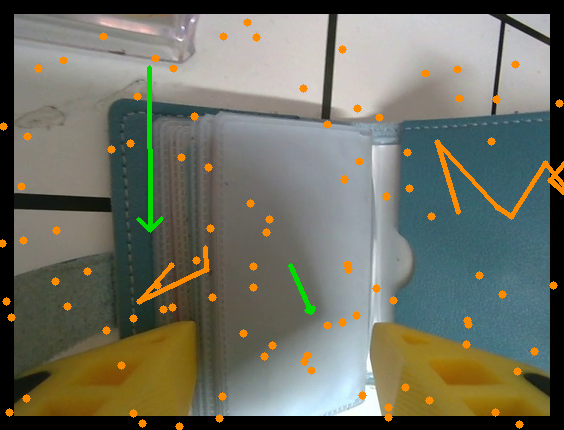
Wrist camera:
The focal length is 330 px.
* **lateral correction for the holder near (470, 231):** right
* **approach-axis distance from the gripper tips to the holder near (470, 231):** 1 inch
